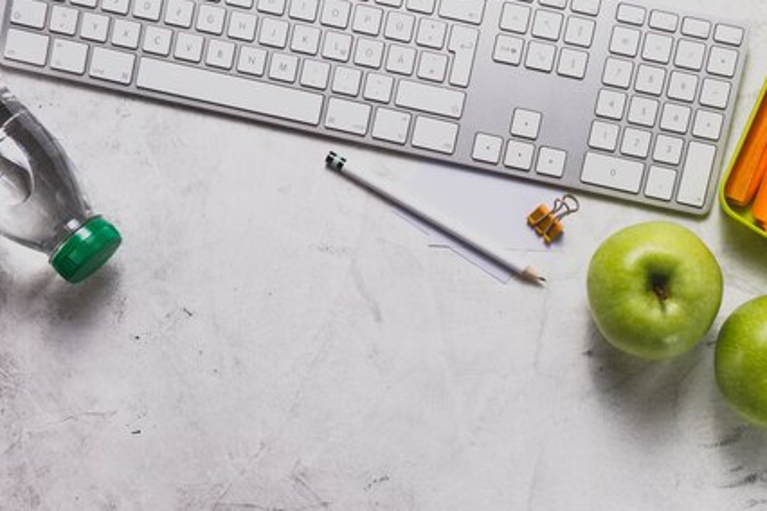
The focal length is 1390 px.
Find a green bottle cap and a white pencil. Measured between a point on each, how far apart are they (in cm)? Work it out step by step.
Green bottle cap: pixel (87, 251), depth ≈ 77.2 cm
White pencil: pixel (431, 216), depth ≈ 80.0 cm
Gap in the image plane ≈ 19.2 cm
Depth gap = 80.0 - 77.2 = 2.8 cm
Distance = √(gap in the image plane² + depth gap²) = √(19.2² + 2.8²) = 19.4 cm
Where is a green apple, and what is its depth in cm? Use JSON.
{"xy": [654, 290], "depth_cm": 76.0}
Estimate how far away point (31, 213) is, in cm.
80.6
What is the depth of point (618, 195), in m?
0.80
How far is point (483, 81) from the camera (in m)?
0.80
